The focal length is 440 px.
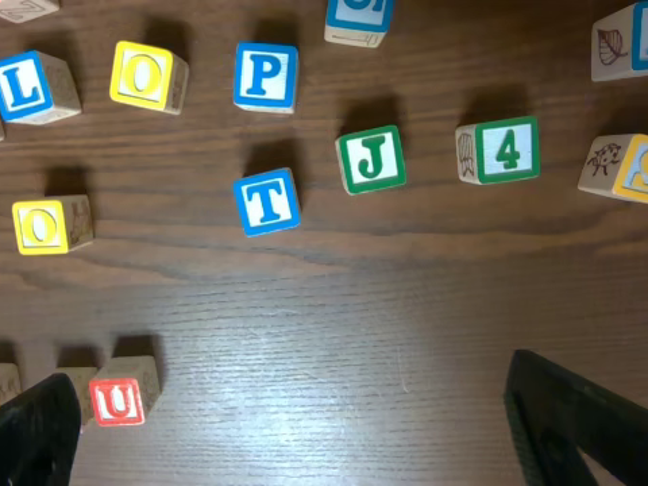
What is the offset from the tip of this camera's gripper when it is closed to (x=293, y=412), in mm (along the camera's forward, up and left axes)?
(189, -76, 10)

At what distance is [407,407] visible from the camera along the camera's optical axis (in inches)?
11.20

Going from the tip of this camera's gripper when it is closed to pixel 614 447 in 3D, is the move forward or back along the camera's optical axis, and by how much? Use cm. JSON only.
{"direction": "back", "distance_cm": 2.4}

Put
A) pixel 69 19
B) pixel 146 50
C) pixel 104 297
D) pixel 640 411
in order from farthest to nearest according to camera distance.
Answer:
pixel 104 297
pixel 69 19
pixel 146 50
pixel 640 411

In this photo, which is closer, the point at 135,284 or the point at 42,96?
the point at 42,96

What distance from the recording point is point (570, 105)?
0.821 ft

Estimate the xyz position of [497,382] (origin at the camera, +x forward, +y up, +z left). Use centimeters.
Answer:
(28.2, -8.6, -10.6)

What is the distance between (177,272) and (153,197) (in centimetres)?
4.8

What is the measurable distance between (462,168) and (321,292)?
0.349 ft

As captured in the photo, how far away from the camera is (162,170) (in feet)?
0.823

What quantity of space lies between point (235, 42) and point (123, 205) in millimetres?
116

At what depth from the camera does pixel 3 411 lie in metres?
0.071

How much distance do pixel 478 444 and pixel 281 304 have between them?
0.156 m

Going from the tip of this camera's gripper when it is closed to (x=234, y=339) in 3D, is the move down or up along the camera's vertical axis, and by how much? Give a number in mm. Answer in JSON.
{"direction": "down", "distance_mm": 27}

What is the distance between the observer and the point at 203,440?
28.7 centimetres

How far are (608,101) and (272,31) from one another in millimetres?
185

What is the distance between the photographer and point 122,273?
0.861 ft

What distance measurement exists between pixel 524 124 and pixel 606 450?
18.3 centimetres

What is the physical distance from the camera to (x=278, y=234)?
26.0 cm

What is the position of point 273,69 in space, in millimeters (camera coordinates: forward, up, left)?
(213, 85, 25)

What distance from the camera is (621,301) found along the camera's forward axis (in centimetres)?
27.3

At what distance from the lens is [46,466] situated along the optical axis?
7.9 centimetres

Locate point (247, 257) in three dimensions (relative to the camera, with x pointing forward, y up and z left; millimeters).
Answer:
(262, -9, 47)

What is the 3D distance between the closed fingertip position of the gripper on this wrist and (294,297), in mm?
174

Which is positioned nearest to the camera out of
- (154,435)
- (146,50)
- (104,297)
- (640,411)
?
(640,411)

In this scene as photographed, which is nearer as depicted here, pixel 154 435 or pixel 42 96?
pixel 42 96

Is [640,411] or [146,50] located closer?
[640,411]
